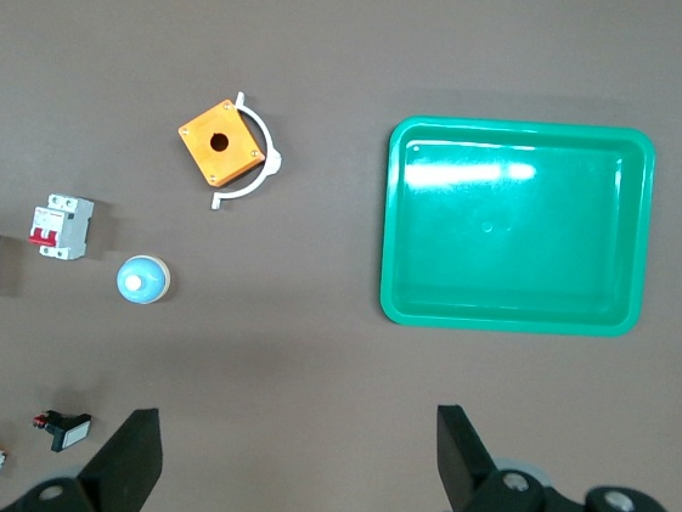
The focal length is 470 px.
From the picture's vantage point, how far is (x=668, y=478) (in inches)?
25.61

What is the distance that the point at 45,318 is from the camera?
62.5 centimetres

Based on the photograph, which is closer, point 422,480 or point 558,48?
point 558,48

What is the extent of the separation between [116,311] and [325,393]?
0.302 meters

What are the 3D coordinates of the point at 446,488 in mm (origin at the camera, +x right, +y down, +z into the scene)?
(31, 68, 140)

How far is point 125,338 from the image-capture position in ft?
2.062

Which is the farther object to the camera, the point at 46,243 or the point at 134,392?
the point at 134,392

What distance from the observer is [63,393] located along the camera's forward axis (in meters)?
0.634

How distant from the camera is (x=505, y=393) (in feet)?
2.095

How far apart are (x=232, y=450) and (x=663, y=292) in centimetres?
61.4

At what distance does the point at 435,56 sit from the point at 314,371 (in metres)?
0.442

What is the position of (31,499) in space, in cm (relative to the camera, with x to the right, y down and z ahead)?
(-6.8, 5.3, 10.1)

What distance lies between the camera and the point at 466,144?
0.608 m

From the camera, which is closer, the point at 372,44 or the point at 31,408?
the point at 372,44

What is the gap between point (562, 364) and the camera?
2.086ft

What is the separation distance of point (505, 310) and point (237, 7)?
1.720 feet

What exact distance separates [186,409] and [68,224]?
0.286 meters

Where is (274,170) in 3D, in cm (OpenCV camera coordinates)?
(-8.5, -10.9, 59.5)

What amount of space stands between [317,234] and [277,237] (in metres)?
0.053

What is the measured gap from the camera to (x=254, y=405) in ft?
2.093

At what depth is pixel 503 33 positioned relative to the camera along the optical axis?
0.597m
